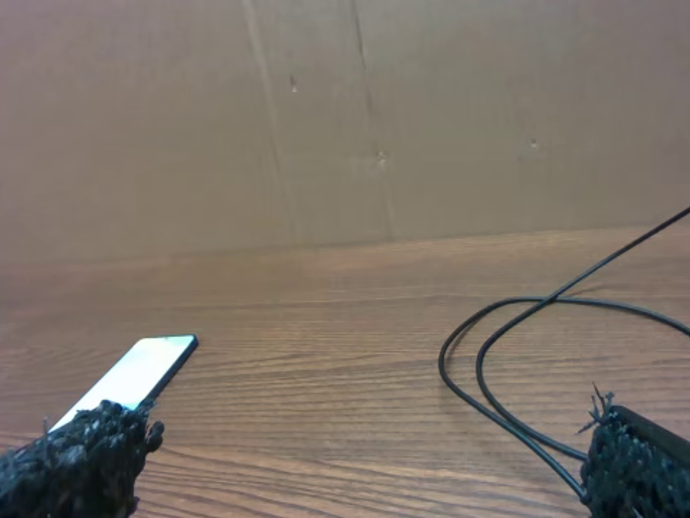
<question>How far off is pixel 229,491 from whoever took this picture, in centimetres? Reply in plain English.</question>
<answer>Approximately 32.3 cm.</answer>
<question>How far does pixel 33,287 lie from the point of view of this shot, in centimetres? Reply in plain English.</question>
<answer>It's roughly 78.7 cm from the lens.</answer>
<question>Is the separation between pixel 601,183 and the camera under 100 cm?</question>
<answer>Yes</answer>
<question>Give me the direct distance from pixel 74,210 to pixel 332,174. Use centimetres. Reply in plain English.</question>
<answer>About 48.3 cm, straight-line.</answer>
<question>How far is pixel 72,160 from me, looking through this camera, in centimetres? Reply in plain English.</question>
<answer>Roughly 77.2 cm from the viewpoint.</answer>
<question>Checking: how far is pixel 332,174 from my camera right now, in centimetres? Reply in plain English.</question>
<answer>64.1 cm, roughly.</answer>
<question>I'd like the distance from the camera to pixel 454,479. Use centimetres. Reply in plain English.</question>
<answer>Close to 29.0 cm.</answer>
